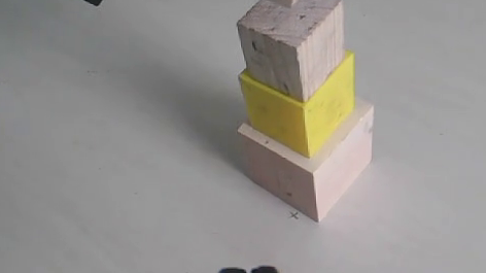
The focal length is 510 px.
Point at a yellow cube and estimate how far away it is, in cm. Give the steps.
Position in the image: (300, 125)
Edges: (249, 118), (354, 99)
Apparent size = sqrt((354 - 249)**2 + (118 - 99)**2) = 107 px
Actual size ~ 8.3 cm
Depth = focal length * actual size / apparent size = 510 * 8.3 / 107 = 39.6 cm
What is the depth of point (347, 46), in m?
0.573
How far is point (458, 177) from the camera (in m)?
0.457
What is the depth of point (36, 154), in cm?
55.6
